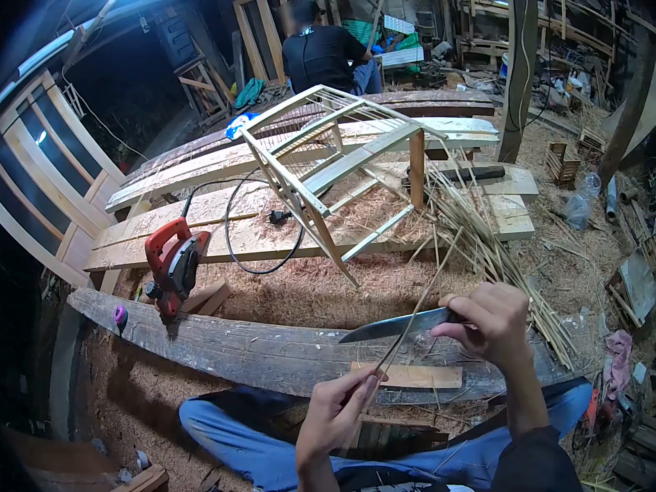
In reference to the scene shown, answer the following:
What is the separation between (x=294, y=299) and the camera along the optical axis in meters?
0.911

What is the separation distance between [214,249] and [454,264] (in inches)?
33.99

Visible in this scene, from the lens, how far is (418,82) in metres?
1.782

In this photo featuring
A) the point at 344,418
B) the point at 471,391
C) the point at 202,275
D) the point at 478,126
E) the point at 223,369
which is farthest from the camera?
the point at 202,275

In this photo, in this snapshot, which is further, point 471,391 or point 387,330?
point 471,391

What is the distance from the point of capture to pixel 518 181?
1.643ft

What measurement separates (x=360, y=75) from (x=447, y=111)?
0.720 m

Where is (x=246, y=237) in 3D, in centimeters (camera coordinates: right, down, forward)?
(-21.1, -2.1, 62.6)

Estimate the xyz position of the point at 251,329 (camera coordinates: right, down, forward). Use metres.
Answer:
(-0.153, 0.165, 0.469)

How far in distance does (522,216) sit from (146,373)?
1.826 m

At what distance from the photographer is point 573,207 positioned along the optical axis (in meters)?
0.812

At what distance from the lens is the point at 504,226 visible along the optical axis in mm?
455

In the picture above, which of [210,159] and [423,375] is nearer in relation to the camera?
[423,375]

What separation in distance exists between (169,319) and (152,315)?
3.90 inches

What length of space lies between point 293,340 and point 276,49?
9.477ft

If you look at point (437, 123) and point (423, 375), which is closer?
point (423, 375)

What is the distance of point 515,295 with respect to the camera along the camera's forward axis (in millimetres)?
219

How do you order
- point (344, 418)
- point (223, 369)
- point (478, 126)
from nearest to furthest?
1. point (344, 418)
2. point (223, 369)
3. point (478, 126)

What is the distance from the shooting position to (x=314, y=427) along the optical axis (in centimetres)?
22.9

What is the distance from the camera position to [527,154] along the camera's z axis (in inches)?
46.92

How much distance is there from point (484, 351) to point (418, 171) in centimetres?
32.0

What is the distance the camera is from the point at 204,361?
1.478ft

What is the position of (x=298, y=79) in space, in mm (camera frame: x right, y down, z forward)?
(-182, -950, 1207)
